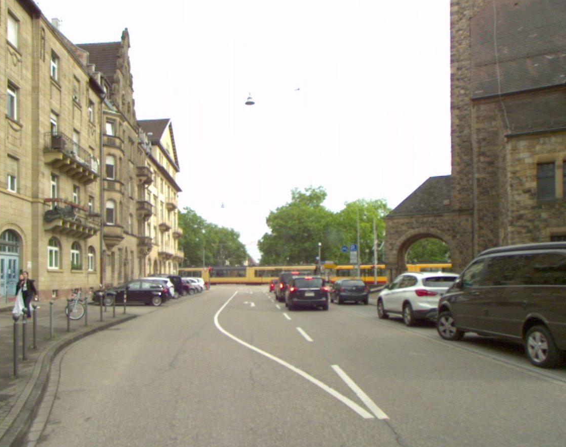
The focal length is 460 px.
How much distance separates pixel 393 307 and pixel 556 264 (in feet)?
25.7

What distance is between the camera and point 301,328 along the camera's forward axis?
14332mm

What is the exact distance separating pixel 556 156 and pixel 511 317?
43.2 feet

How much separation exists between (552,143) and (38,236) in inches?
923

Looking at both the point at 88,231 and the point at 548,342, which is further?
the point at 88,231

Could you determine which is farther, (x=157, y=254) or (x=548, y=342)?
(x=157, y=254)

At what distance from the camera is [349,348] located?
1044 cm

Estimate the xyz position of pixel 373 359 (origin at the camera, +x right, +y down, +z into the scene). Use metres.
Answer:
(1.69, 2.68, 9.01)

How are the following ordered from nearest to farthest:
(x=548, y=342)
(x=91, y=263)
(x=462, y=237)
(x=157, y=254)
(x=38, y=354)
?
(x=548, y=342) → (x=38, y=354) → (x=91, y=263) → (x=462, y=237) → (x=157, y=254)

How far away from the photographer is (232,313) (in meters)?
20.9

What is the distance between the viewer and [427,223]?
4245cm

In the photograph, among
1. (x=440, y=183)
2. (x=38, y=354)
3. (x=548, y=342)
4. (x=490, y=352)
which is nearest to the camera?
(x=548, y=342)

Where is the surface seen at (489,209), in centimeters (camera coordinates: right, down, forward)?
(1040, -53, 2586)

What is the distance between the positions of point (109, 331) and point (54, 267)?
43.6 feet

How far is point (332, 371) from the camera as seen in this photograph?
26.1 feet

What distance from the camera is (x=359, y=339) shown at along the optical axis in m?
12.0

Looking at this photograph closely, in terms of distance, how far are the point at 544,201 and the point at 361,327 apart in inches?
378

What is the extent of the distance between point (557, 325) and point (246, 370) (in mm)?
4842

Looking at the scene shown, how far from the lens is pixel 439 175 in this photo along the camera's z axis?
4587 cm

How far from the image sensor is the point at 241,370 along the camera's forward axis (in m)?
8.08

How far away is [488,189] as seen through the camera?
26.0 metres

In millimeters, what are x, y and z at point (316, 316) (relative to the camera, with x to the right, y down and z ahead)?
(1233, 3839, 18779)

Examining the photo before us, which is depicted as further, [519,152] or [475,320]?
[519,152]
